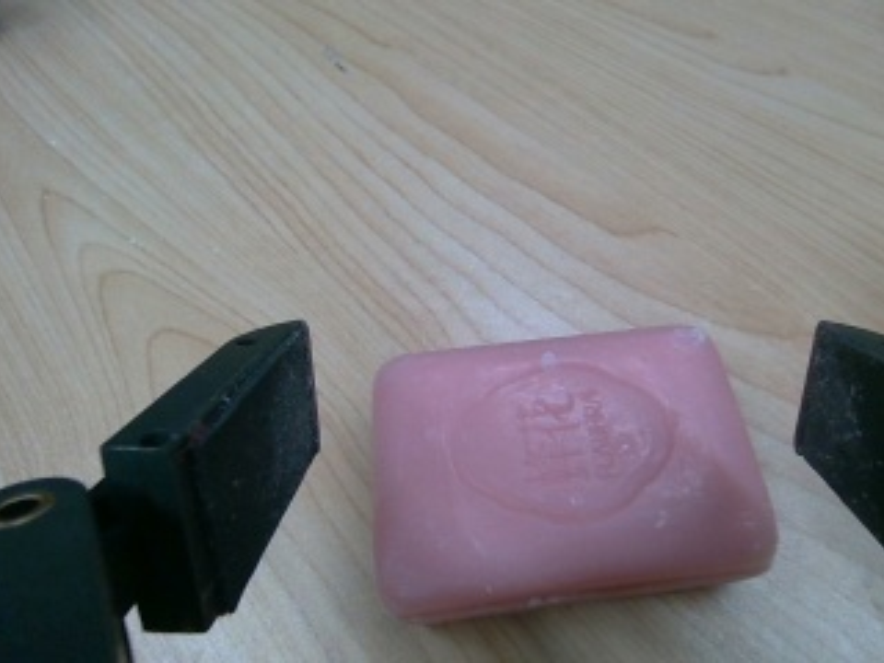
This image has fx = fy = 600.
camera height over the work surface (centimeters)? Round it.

14

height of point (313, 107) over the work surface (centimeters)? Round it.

0

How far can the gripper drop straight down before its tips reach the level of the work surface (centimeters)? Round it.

4

